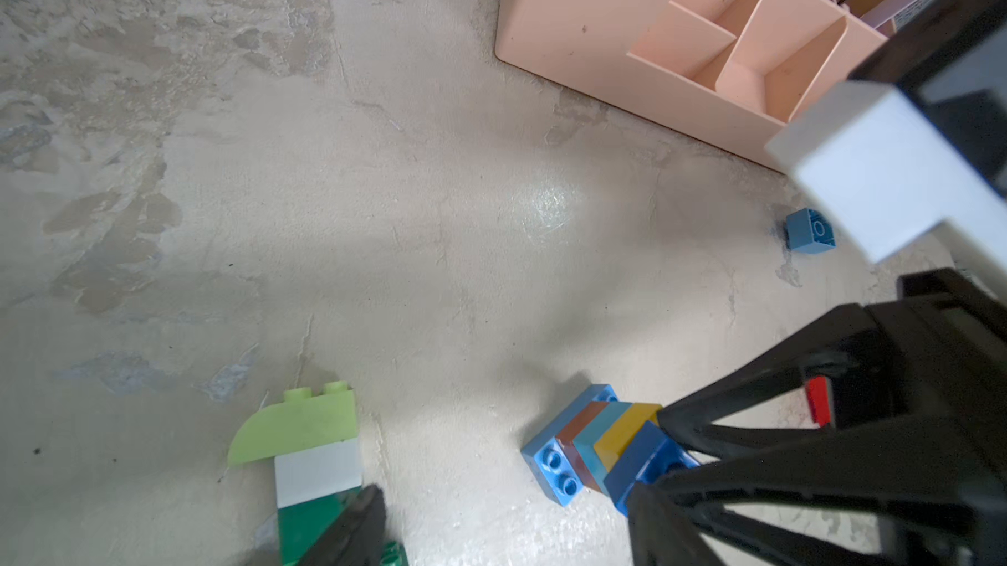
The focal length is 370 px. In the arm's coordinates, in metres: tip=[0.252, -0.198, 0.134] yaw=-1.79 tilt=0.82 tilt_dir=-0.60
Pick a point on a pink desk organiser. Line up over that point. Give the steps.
Pink desk organiser: pixel (715, 52)
Going straight down, the gripper lands at: (435, 454)
Gap right in the image ≈ 0.170 m
Gap up in the image ≈ 0.249 m
Image right, in the arm's axes = (cos(yaw), sin(yaw)) = (cos(-1.79), sin(-1.79)) = (-0.217, -0.976)
Image up, in the arm's axes = (-sin(yaw), cos(yaw)) = (0.976, -0.217)
Move = gap right × image right + gap up × image up = 0.170 × (-0.217, -0.976) + 0.249 × (0.976, -0.217) = (0.206, -0.220) m
New position = tip + move = (0.252, -0.198) + (0.206, -0.220) = (0.458, -0.418) m
Distance to move = √(0.206² + (-0.220)²) = 0.301 m
Already lined up (within 0.02 m)? 0.301 ≥ 0.02, so no
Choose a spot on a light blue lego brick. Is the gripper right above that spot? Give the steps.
Light blue lego brick: pixel (552, 471)
Going straight down, the gripper lands at: (435, 454)
Gap right in the image ≈ 0.059 m
Gap up in the image ≈ -0.008 m
Image right, in the arm's axes = (cos(yaw), sin(yaw)) = (cos(-1.79), sin(-1.79)) = (-0.217, -0.976)
Image up, in the arm's axes = (-sin(yaw), cos(yaw)) = (0.976, -0.217)
Move = gap right × image right + gap up × image up = 0.059 × (-0.217, -0.976) + (-0.008) × (0.976, -0.217) = (-0.021, -0.056) m
New position = tip + move = (0.252, -0.198) + (-0.021, -0.056) = (0.231, -0.254) m
Distance to move = √((-0.021)² + (-0.056)²) = 0.060 m
Lined up (within 0.02 m)? 0.060 ≥ 0.02, so no
